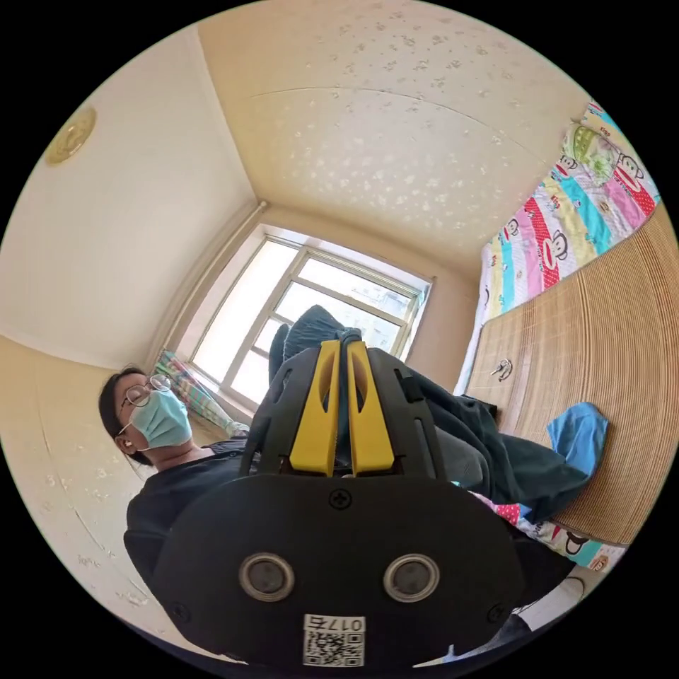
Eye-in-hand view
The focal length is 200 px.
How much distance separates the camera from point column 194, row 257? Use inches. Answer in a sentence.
The camera is separated from point column 194, row 257 by 70.0 inches.

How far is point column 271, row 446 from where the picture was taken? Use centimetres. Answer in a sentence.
The distance from the camera to point column 271, row 446 is 6.3 centimetres.

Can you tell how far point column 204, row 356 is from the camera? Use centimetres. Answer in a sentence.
The estimated depth of point column 204, row 356 from the camera is 204.4 centimetres.

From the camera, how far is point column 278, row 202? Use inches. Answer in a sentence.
From where the picture was taken, point column 278, row 202 is about 79.8 inches away.

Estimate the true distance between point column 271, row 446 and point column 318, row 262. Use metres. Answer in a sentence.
The actual distance between point column 271, row 446 and point column 318, row 262 is close to 2.402 metres.

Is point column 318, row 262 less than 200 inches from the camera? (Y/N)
Y

